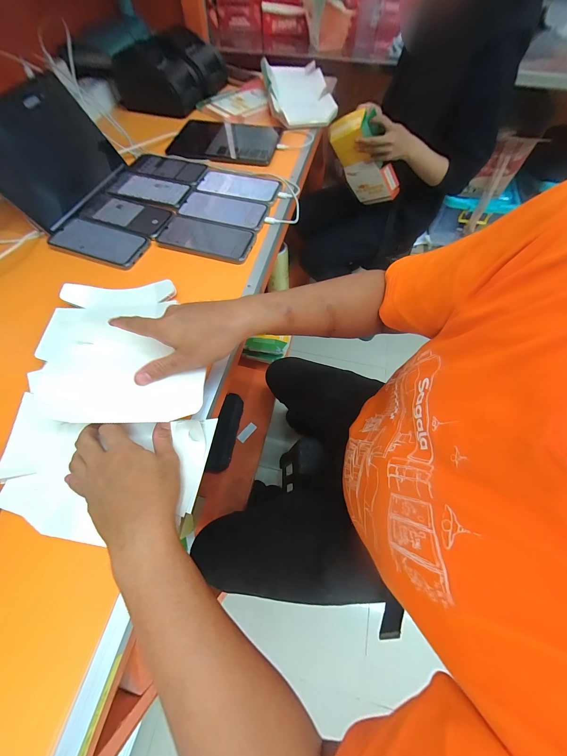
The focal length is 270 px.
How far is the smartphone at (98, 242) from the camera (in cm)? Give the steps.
Edge pixels: (58, 230), (141, 255)
True span across the line of sight ≈ 15.5 cm
Span in the image = √((141 - 58)² + (255 - 230)²) = 87 px
Depth = focal length × true span / span in the image = 270 × 15.5 / 87 = 48.1 cm
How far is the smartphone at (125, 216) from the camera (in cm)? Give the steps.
Edge pixels: (87, 204), (165, 226)
True span across the line of sight ≈ 15.7 cm
Span in the image = √((165 - 87)² + (226 - 204)²) = 81 px
Depth = focal length × true span / span in the image = 270 × 15.7 / 81 = 52.3 cm
